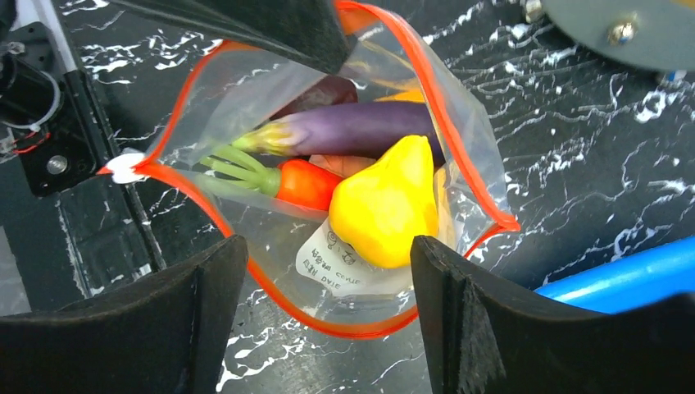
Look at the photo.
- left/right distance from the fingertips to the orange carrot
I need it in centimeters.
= left 1.8
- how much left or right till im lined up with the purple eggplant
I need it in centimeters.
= right 2.0
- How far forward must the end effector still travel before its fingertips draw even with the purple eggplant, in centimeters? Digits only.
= 11.8
